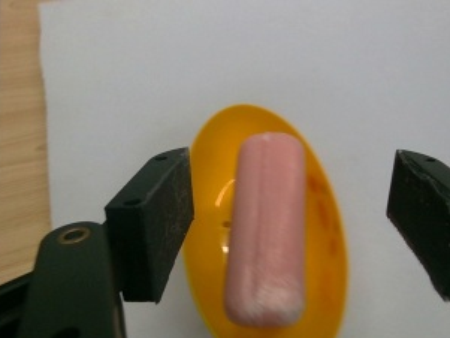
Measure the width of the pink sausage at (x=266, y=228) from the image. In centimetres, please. roughly 2.6cm
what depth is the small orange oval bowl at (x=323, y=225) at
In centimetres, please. roughly 15.8cm
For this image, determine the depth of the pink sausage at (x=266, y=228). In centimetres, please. roughly 11.3cm
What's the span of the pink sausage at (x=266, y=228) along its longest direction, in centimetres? roughly 7.1cm
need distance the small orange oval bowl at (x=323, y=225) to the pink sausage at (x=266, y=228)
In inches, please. roughly 2.1in
